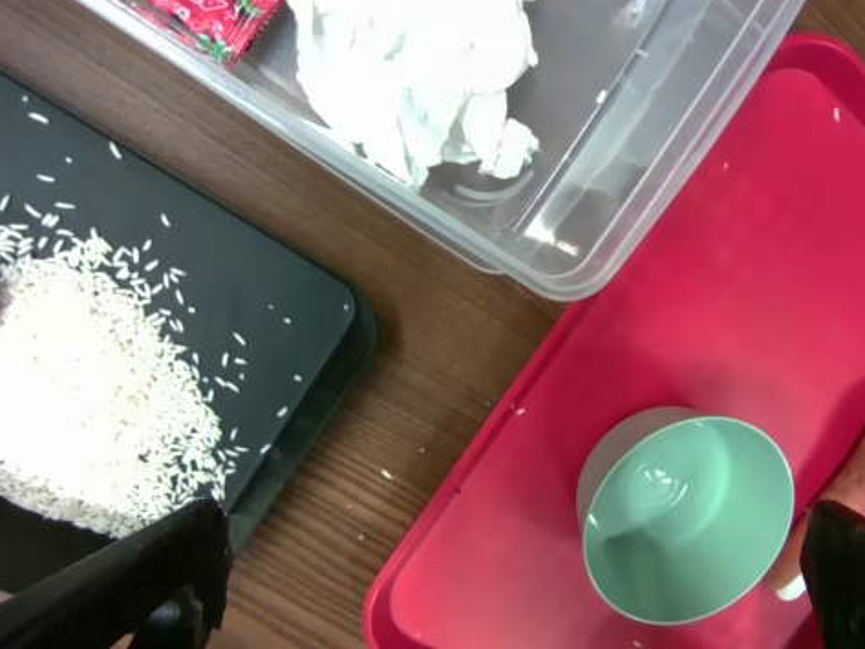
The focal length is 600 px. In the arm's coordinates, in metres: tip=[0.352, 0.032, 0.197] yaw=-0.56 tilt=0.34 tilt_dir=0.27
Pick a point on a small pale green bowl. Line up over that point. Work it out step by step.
Small pale green bowl: at (688, 490)
Spot straight below the gripper: (420, 302)
Gap right in the image ~ 0.154 m
Gap up in the image ~ -0.117 m
Image right, in the arm's axes = (cos(yaw), sin(yaw)) = (cos(-0.56), sin(-0.56)) = (0.847, -0.531)
Image up, in the arm's axes = (-sin(yaw), cos(yaw)) = (0.531, 0.847)
Move = gap right * image right + gap up * image up = 0.154 * (0.847, -0.531) + (-0.117) * (0.531, 0.847) = (0.068, -0.181) m
Target = tip + move = (0.352, 0.032) + (0.068, -0.181) = (0.420, -0.149) m
Length of the move = sqrt(0.068**2 + (-0.181)**2) = 0.193 m
Already lined up (within 0.02 m)? 0.193 >= 0.02, so no
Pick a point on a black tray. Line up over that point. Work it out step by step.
Black tray: at (0, 547)
Spot straight below the gripper: (420, 302)
Gap right in the image ~ -0.195 m
Gap up in the image ~ -0.109 m
Image right, in the arm's axes = (cos(yaw), sin(yaw)) = (cos(-0.56), sin(-0.56)) = (0.847, -0.531)
Image up, in the arm's axes = (-sin(yaw), cos(yaw)) = (0.531, 0.847)
Move = gap right * image right + gap up * image up = -0.195 * (0.847, -0.531) + (-0.109) * (0.531, 0.847) = (-0.223, 0.011) m
Target = tip + move = (0.352, 0.032) + (-0.223, 0.011) = (0.129, 0.043) m
Length of the move = sqrt((-0.223)**2 + 0.011**2) = 0.223 m
Already lined up (within 0.02 m)? 0.223 >= 0.02, so no
